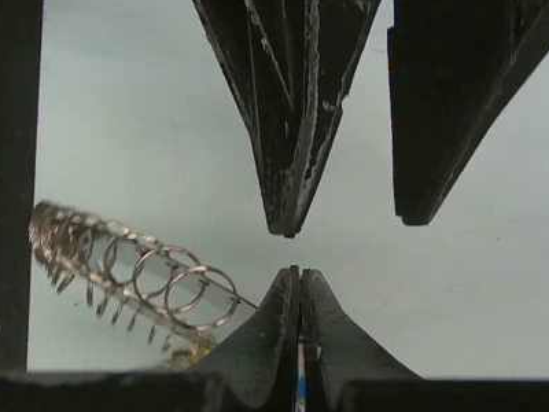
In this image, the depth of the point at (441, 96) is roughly 15.5 cm.
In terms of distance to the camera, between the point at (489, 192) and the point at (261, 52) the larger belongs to the point at (489, 192).
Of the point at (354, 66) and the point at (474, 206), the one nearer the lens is the point at (354, 66).
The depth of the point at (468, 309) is 45.9 cm.
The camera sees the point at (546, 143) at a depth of 59.6 cm.
